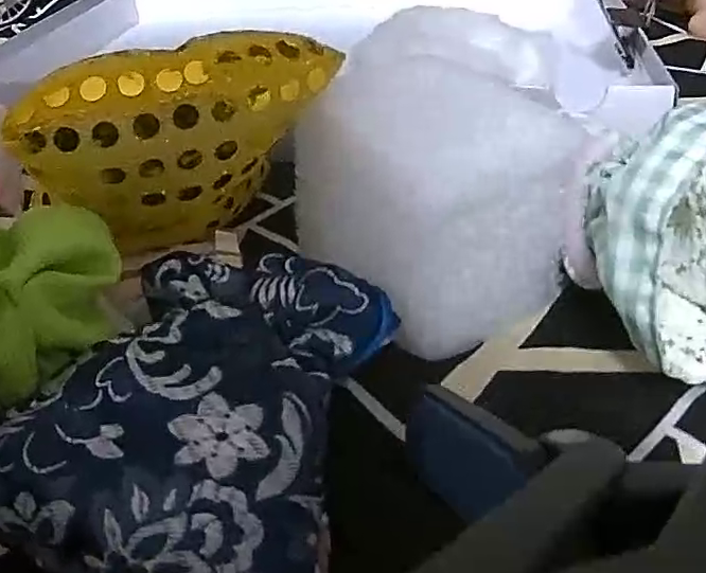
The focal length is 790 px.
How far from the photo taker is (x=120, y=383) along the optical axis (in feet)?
0.489

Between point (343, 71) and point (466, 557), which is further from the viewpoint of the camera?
point (343, 71)

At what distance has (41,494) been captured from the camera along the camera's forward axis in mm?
128

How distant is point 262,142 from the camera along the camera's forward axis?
192 millimetres

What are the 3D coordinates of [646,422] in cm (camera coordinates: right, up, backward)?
(7.1, -3.3, -17.8)

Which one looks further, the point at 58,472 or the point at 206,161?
the point at 206,161

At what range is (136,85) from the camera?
16.8 cm

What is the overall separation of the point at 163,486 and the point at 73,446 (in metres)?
0.020

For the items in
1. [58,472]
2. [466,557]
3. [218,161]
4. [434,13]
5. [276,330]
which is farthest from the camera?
[434,13]

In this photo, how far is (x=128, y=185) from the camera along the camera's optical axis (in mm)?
181

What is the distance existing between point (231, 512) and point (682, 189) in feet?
0.365

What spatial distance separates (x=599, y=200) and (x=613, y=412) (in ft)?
0.163

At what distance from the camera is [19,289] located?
6.11 inches

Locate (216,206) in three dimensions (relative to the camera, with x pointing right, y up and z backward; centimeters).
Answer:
(-3.5, 2.1, -20.1)

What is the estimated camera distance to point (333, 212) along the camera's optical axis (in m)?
0.194

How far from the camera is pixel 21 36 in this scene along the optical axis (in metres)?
0.360

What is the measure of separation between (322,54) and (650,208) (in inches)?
3.47

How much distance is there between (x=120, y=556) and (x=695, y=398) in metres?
0.139

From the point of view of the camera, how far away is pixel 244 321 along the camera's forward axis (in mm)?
164

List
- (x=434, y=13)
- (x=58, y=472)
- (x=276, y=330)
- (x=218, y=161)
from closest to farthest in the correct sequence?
(x=58, y=472)
(x=276, y=330)
(x=218, y=161)
(x=434, y=13)

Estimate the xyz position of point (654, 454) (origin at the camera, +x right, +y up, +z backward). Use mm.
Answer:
(71, -39, -170)

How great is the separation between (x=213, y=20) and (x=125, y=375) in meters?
0.366

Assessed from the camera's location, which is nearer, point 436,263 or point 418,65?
point 436,263
